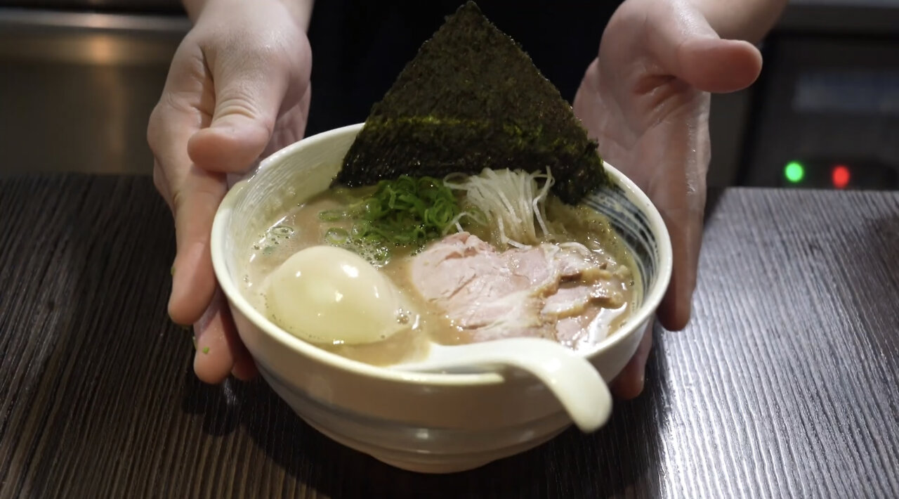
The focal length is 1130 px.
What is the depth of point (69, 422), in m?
0.496
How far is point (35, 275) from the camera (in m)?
0.576
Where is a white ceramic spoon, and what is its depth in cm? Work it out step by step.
Pixel: (534, 361)
Opposite edges: (392, 367), (609, 393)
Size in pixels = sqrt((609 - 392)^2 + (393 - 367)^2) = 219 px
Physical size: about 7.6 cm
Distance = focal length * physical size / size in pixels = 1130 * 7.6 / 219 = 39.2 cm
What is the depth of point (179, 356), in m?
0.533
